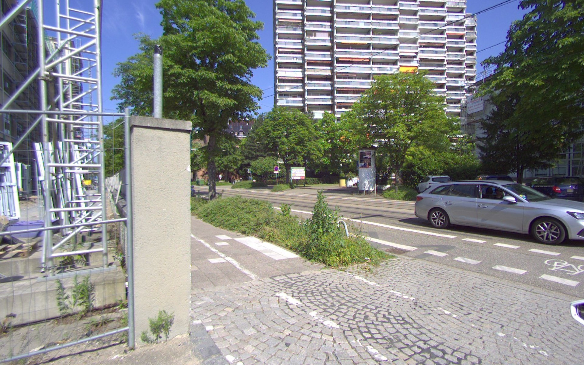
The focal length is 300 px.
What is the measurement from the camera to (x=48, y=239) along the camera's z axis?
5.58m

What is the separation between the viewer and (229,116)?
14.1 m

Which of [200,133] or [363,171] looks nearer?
[200,133]

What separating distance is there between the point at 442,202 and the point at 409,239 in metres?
2.19

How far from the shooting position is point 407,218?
10.1 metres

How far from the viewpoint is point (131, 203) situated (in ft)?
8.33

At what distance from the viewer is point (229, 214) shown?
32.6 ft

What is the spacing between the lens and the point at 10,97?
4.56 m

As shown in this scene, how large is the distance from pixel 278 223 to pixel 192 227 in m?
2.67

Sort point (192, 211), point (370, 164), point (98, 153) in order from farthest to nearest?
1. point (370, 164)
2. point (192, 211)
3. point (98, 153)

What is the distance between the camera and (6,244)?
477cm

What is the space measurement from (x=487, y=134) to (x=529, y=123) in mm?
4672

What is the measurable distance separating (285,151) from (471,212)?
112 ft

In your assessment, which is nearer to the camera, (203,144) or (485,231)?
(485,231)

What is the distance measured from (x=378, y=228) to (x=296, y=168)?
51314mm

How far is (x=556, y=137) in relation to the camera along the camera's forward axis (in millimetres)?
18248

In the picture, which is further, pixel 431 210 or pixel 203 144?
pixel 203 144

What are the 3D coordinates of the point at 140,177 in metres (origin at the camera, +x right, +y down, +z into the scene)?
(-1.32, -0.06, 2.56)

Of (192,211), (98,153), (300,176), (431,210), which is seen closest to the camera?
(98,153)

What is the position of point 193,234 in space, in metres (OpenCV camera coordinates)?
(-2.61, 1.26, 7.81)

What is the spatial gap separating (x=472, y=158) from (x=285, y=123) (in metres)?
21.3

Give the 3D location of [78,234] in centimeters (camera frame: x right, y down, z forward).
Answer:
(-432, 97, 599)

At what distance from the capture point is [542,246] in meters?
6.62
